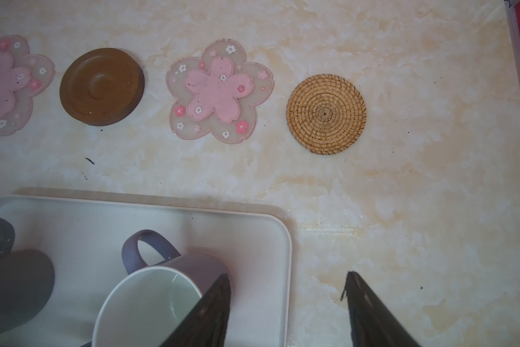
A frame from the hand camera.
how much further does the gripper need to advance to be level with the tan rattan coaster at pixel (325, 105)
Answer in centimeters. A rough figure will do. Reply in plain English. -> The forward distance from the fingertips along the gripper's axis to the tan rattan coaster at pixel (325, 105) is 22cm.
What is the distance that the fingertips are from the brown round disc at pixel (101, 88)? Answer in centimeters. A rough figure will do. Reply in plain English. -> Measured from the fingertips, the brown round disc at pixel (101, 88) is 36cm away.
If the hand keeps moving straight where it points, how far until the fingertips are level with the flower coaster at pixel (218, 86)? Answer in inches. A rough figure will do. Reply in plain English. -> Projected onto the approach axis, the distance from the fingertips to the flower coaster at pixel (218, 86) comes to 10in.
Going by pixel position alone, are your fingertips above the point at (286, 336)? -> Yes.
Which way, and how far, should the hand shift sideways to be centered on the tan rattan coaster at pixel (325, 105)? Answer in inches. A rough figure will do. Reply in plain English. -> Taken left-right from the claw, the tan rattan coaster at pixel (325, 105) is located 2in right.
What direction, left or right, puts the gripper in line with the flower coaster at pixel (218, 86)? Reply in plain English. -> With the gripper as reference, the flower coaster at pixel (218, 86) sits to the left.
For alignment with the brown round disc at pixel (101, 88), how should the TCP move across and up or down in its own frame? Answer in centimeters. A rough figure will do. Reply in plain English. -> To center the brown round disc at pixel (101, 88) on the tool axis, the gripper moves 26cm left and 6cm up.
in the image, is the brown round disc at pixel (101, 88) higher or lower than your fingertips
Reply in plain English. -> The brown round disc at pixel (101, 88) is higher in the image.
